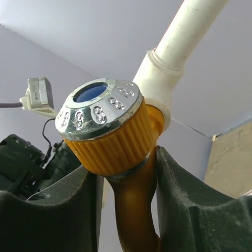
What's the distance from the claw tips to the white tee socket at 158,73? Answer in meters. No need to be exact.
=> 0.06 metres
What's the range from the camera to the silver cap at 97,107? Answer in meters. No need to be exact.
=> 0.09 metres
Would a move to the left bring the gripper in line with the silver cap at 97,107? Reply YES or NO.
=> YES
